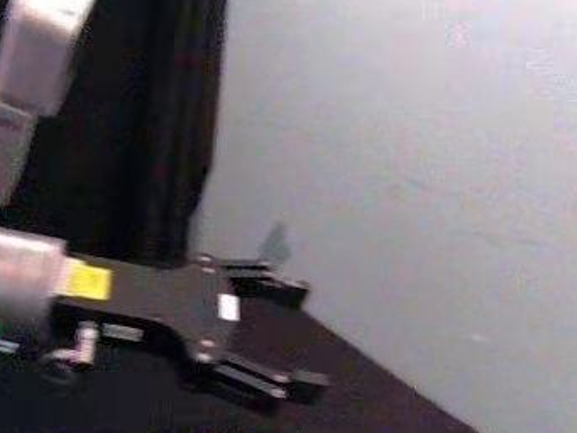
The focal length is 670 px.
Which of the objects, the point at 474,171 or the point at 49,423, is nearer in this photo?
the point at 49,423

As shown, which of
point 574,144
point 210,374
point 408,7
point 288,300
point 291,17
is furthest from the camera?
point 291,17

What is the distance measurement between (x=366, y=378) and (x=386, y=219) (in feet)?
0.529

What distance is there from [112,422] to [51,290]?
0.626ft

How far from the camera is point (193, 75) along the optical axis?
95.3 cm

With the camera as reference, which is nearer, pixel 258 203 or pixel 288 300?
pixel 288 300

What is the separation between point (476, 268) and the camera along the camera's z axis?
58.4 cm

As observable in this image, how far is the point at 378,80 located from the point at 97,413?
1.399ft

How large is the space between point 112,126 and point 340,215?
38.8cm

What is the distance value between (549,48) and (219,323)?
354 millimetres

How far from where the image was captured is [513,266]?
1.816 feet

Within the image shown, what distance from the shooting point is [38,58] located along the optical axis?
256 mm

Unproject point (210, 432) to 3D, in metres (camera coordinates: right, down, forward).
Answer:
(-0.059, 0.164, 0.491)

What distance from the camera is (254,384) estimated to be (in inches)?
12.93

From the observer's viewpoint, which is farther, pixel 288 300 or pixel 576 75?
pixel 576 75

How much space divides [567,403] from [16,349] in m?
0.399

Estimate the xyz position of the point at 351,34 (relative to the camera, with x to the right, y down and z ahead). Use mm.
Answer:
(65, -191, 738)

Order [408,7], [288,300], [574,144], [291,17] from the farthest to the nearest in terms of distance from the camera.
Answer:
[291,17]
[408,7]
[574,144]
[288,300]

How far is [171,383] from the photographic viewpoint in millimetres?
554

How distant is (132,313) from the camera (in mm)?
338

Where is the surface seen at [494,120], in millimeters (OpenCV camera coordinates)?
(171, -78, 576)

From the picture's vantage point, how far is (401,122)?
66.8cm

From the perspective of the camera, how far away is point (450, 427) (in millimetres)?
558
